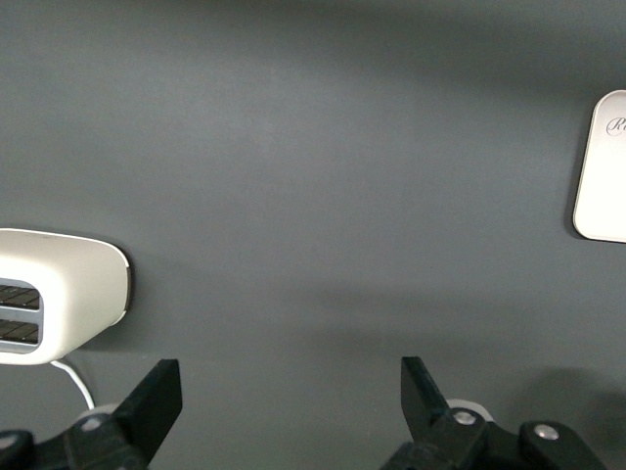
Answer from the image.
Operator: Tell me how far into the scene the white toaster seen at [59, 294] sits, measured from the camera. (Unit: millimeters) Roughly is fine. Tell me briefly.
Robot: Maybe 428 mm.
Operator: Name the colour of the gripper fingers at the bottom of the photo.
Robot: Black
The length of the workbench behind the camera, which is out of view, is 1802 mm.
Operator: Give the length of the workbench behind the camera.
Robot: 1802 mm
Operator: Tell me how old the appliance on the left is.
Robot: I can't tell its age from the photo.
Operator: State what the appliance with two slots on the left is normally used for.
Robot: It is normally used for toasting slices of bread.
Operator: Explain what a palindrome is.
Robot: A palindrome is a word or phrase that reads the same forwards and backwards.
Operator: What's the depth of point [228, 144] in this frame? (Unit: millimeters) Roughly is fine. Tell me briefly.
Robot: I'd say 556 mm.
